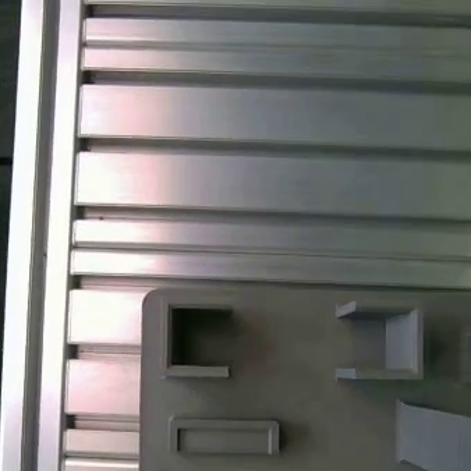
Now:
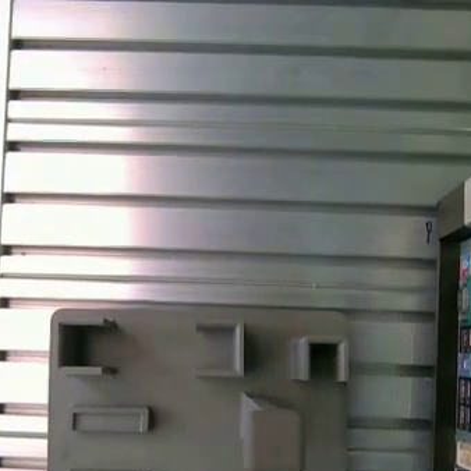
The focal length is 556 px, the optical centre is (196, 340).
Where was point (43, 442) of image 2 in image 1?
[131, 466]
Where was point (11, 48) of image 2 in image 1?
out of view
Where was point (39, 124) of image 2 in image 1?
[124, 50]
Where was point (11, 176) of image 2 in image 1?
[88, 119]
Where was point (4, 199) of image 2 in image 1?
[79, 149]
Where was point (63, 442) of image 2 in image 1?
[160, 466]
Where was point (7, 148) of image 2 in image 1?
[82, 81]
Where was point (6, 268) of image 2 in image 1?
[81, 236]
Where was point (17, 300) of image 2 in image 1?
[94, 279]
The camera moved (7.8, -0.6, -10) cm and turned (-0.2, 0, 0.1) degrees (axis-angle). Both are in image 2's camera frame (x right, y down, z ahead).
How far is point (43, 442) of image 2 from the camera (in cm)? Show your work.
Match in image 1: (131, 466)
Lens distortion: small
With the camera's turn undone = (131, 466) rotated by (0.2, 0, -0.1) degrees = (131, 464)
Parallax in x = 131 - 43 = 88 px
Pixels from centre = 131 - 196 = -65 px
Depth = (focal length * move right - pixels from centre * move ahead) / parallax = (556 * 7.8 - (-65) * (-10)) / 88 = (4336.8 - 650) / 88 = 3686.8 / 88 = 41.9 cm
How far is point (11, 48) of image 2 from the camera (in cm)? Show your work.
Match in image 1: out of view, so can't triangulate
Depth ≈ 42.5 cm
